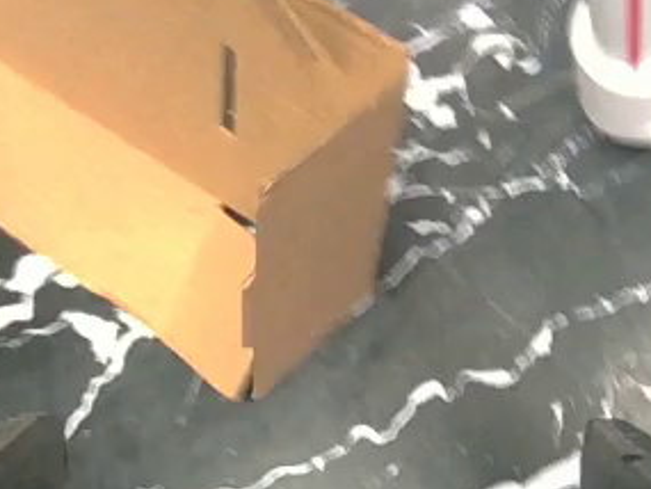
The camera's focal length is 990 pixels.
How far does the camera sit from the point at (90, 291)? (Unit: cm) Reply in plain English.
In camera coordinates, the point at (90, 291) has a depth of 33.0 cm.

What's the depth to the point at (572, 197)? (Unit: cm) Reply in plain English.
The camera is separated from the point at (572, 197) by 29.3 cm.

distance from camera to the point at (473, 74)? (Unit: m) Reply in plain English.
From the viewpoint of this photo, the point at (473, 74) is 0.313 m away.

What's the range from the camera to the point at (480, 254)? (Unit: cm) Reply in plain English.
Relative to the camera, the point at (480, 254) sits at a depth of 29.6 cm.

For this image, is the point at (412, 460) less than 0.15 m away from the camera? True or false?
false

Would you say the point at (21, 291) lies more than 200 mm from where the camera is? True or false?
true

